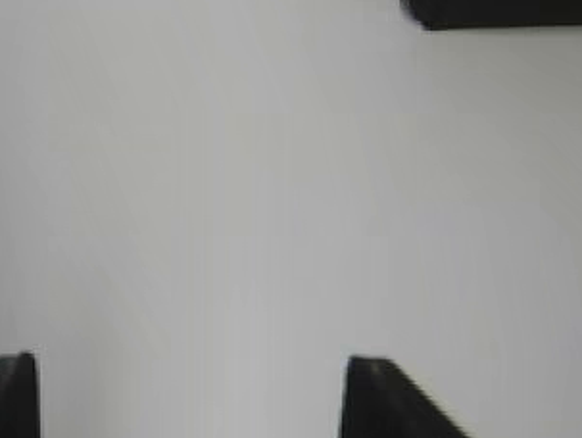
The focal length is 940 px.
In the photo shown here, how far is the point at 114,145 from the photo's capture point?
0.39 m

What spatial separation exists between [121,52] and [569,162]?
198 mm

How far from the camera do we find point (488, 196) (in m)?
0.41

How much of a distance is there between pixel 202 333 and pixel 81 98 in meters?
0.11

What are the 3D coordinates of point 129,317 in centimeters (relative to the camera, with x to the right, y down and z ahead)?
(-6.4, 3.9, 37.0)

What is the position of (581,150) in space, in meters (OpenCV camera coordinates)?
(0.123, -0.030, 0.425)

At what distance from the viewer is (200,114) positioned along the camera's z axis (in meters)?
0.40

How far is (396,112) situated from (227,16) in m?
0.09

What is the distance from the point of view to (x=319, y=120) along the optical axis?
16.00 inches

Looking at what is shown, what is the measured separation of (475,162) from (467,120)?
1.9 centimetres

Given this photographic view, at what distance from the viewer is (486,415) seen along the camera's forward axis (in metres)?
0.39

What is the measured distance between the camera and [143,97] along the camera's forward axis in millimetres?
395

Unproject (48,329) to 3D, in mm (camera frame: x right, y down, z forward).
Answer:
(-95, 44, 364)

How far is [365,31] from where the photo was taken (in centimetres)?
42.1

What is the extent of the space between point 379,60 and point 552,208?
0.314ft

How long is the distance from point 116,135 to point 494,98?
166mm

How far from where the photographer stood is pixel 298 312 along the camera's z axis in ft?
1.26

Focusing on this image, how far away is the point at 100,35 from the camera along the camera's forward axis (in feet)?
1.31
